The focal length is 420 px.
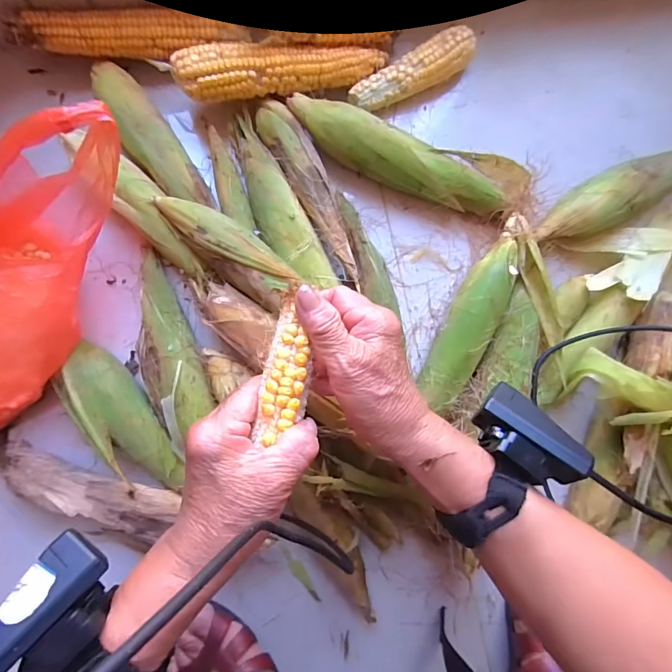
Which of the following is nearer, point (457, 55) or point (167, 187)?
point (167, 187)

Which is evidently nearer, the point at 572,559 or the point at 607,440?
the point at 572,559

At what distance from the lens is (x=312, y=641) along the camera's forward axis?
16.89 inches

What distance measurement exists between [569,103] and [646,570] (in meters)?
0.50

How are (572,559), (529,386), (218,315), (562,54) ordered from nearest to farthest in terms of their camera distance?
(572,559) → (218,315) → (529,386) → (562,54)

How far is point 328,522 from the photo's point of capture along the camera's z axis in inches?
15.27

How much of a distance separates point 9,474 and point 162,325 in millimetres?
192

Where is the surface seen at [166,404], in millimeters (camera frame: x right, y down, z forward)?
(-151, 61, 375)

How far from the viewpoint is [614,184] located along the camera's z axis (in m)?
0.44

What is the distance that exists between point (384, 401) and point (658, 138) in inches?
21.46

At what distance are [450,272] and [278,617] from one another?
0.41 metres

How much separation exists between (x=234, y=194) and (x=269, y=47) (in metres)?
0.14

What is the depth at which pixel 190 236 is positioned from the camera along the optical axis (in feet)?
1.22

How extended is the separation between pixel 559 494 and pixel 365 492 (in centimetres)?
24.5

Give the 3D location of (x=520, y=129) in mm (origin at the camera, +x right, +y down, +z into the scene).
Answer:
(216, -242, 492)

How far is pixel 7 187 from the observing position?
1.089 feet

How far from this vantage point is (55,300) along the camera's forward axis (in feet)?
1.07

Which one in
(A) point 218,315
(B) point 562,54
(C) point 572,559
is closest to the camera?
(C) point 572,559

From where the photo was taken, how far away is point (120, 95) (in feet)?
1.26

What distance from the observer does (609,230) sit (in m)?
0.47

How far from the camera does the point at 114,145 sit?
0.31 m

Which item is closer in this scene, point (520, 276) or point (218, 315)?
point (218, 315)

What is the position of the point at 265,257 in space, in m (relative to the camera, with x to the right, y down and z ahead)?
(-0.061, -0.068, 0.365)
